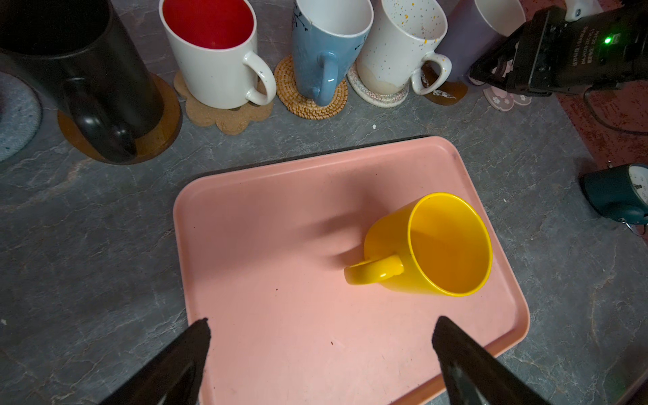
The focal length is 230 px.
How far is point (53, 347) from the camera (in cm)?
18.8
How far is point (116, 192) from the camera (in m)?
0.23
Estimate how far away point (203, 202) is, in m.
0.24
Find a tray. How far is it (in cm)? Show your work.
Position in the image: (280, 245)
Edges: (186, 311), (505, 256)
Size in the image = sqrt((505 - 186)^2 + (311 - 256)^2) = 324 px
Real size ≈ 38.6 cm
Depth = focal length * real size / size in the image = 230 * 38.6 / 324 = 27.4 cm
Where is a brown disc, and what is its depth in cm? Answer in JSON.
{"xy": [446, 93], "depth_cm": 37.7}
